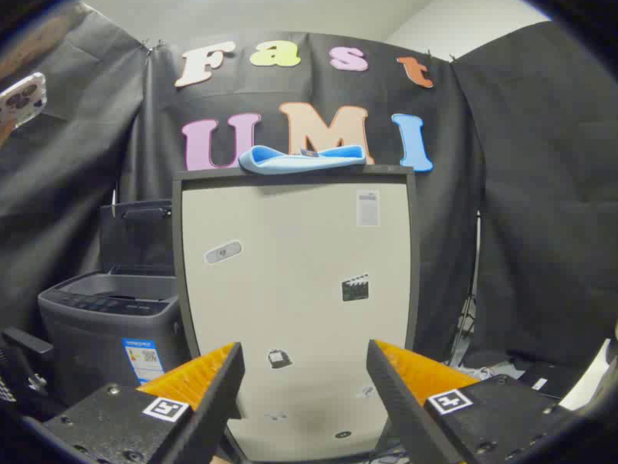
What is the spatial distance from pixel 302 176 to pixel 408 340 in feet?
1.299

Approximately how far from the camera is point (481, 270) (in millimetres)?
942

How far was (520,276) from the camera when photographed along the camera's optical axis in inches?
31.25

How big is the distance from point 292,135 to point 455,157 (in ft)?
2.221

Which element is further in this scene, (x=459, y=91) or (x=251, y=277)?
(x=459, y=91)

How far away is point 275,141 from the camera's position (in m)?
0.812

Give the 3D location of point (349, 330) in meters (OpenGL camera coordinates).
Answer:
(0.069, -0.191, -0.399)

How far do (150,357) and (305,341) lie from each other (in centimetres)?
31.3

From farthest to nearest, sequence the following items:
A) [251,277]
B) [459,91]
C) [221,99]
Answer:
[459,91]
[221,99]
[251,277]

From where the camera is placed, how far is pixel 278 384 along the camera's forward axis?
381mm

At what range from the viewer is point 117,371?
34.5cm

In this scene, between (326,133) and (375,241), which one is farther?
(326,133)

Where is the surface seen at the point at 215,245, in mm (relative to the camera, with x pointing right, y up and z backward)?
(-146, -23, -378)

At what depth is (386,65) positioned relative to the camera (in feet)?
2.932

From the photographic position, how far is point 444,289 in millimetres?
906

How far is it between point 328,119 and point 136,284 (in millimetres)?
861

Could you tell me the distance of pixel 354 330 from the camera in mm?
400
